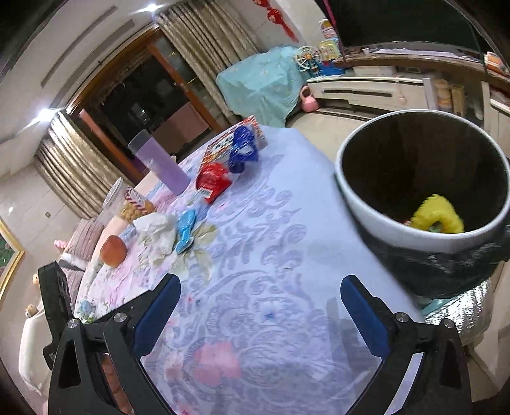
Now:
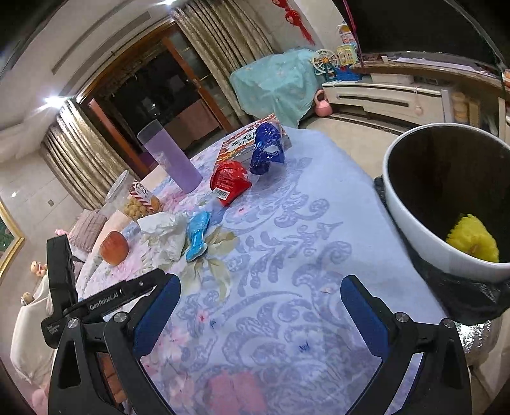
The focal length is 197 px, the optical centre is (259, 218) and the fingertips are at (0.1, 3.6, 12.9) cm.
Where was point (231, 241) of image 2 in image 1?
[213, 232]
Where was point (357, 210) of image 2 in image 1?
[314, 197]
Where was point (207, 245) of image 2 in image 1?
[193, 238]
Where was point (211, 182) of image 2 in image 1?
[196, 183]
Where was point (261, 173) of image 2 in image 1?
[240, 172]
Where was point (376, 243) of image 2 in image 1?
[329, 223]
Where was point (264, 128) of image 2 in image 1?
[240, 131]
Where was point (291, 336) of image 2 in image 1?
[258, 307]
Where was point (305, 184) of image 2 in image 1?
[274, 178]
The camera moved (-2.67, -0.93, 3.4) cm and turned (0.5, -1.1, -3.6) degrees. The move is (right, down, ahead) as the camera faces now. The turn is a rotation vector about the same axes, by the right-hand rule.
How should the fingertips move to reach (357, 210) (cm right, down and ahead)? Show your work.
Same point in image 1: (314, 197)
Lens distortion: too large to triangulate
Depth ≈ 16.3 cm
Right of the camera ≈ 8.9 cm
Down from the camera ≈ -0.7 cm
From the fingertips = (right, down, depth) − fingertips = (8.9, -0.7, 16.3) − (0.1, 3.6, 12.9) = (8.8, -4.3, 3.4) cm
Would closing now pinch that exact spot? no
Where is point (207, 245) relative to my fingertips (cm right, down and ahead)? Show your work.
Same point in image 1: (193, 238)
Lens distortion: too large to triangulate
Depth ≈ 25.1 cm
Right of the camera ≈ -6.9 cm
Down from the camera ≈ 3.5 cm
From the fingertips = (right, down, depth) − fingertips = (-6.9, 3.5, 25.1) − (0.1, 3.6, 12.9) = (-7.0, -0.1, 12.2) cm
Would closing now pinch that exact spot? no
